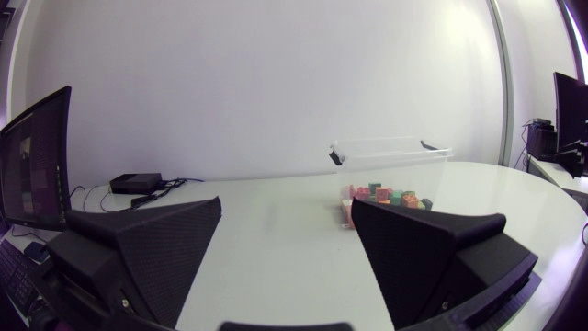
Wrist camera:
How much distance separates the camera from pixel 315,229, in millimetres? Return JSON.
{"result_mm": 456}
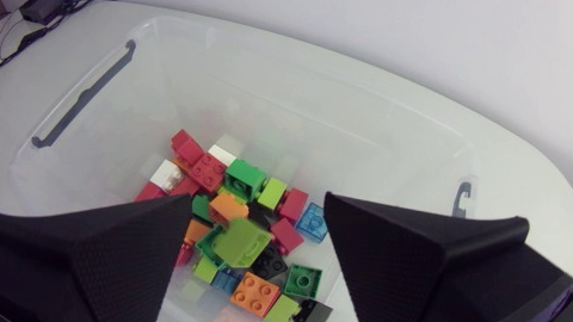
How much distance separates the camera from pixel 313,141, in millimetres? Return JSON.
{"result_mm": 219}
